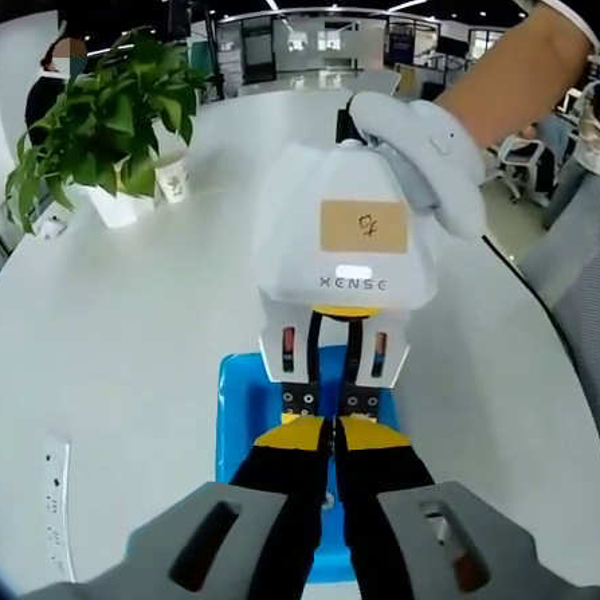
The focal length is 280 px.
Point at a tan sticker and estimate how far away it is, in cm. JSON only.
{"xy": [353, 227], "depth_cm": 7.6}
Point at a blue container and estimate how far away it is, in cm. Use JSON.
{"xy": [248, 396], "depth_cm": 22.4}
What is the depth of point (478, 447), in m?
0.192
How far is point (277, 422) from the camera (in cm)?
21.4
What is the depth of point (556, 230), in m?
0.281
